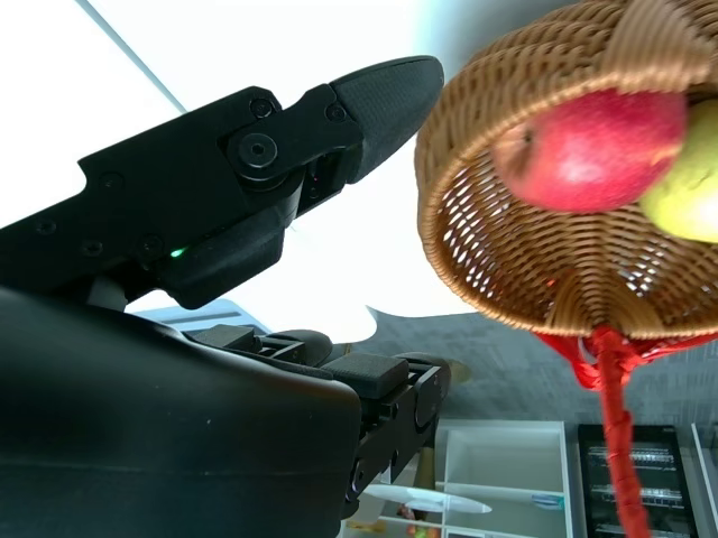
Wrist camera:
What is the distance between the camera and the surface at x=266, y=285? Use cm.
45.6 centimeters
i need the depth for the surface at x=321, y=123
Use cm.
8.8 centimeters
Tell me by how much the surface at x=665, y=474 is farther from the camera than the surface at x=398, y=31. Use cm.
246.4 centimeters
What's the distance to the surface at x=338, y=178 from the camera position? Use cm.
10.0 centimeters
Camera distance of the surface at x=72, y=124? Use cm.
30.3 centimeters
